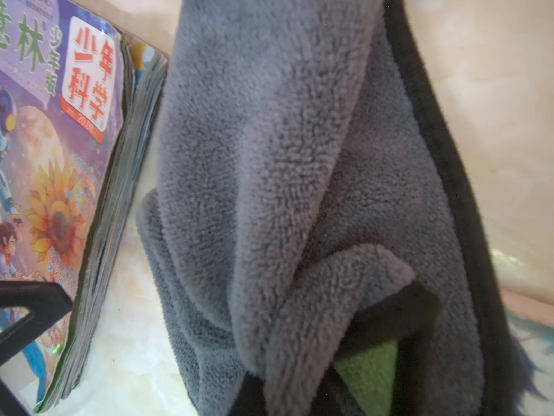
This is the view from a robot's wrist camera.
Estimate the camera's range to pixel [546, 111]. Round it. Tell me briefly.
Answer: Roughly 8cm.
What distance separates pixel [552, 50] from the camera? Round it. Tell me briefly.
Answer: Somewhere near 8cm.
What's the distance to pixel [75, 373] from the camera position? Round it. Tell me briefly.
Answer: Approximately 19cm.
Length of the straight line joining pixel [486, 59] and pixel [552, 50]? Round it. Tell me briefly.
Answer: ~2cm
